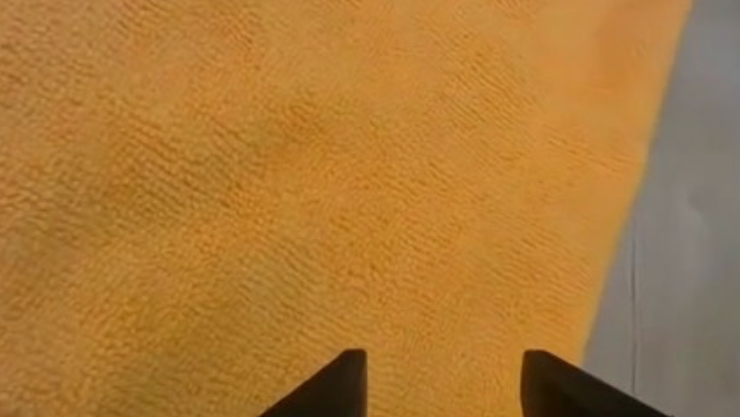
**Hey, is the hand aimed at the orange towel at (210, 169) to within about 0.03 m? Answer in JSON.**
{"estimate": false}

